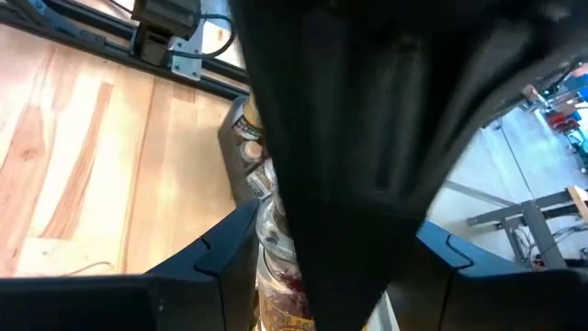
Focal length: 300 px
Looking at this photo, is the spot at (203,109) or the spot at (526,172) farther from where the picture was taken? the spot at (526,172)
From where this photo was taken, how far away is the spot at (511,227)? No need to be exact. about 2684 mm
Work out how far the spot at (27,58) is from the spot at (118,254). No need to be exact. about 293 mm
